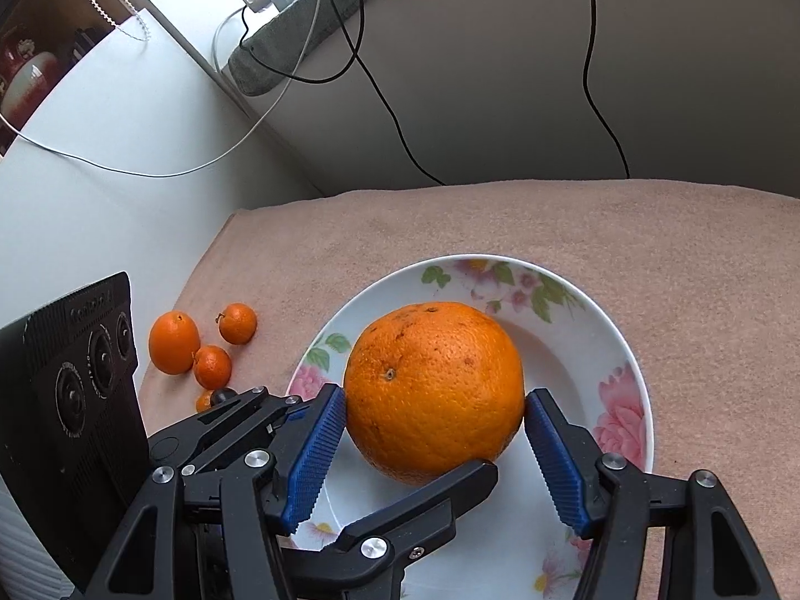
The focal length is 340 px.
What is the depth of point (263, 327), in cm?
27.4
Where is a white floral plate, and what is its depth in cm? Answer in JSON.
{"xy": [508, 574], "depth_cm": 10.0}
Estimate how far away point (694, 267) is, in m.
0.136
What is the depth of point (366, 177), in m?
0.490
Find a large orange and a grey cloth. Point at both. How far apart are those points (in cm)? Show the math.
Large orange: at (434, 386), depth ≈ 10.3 cm
Grey cloth: at (277, 43), depth ≈ 29.1 cm
Gap across the image ≈ 38.9 cm
Depth gap = 29.1 - 10.3 = 18.8 cm
Straight-line distance = √(gap across the image² + depth gap²) = √(38.9² + 18.8²) = 43.2 cm
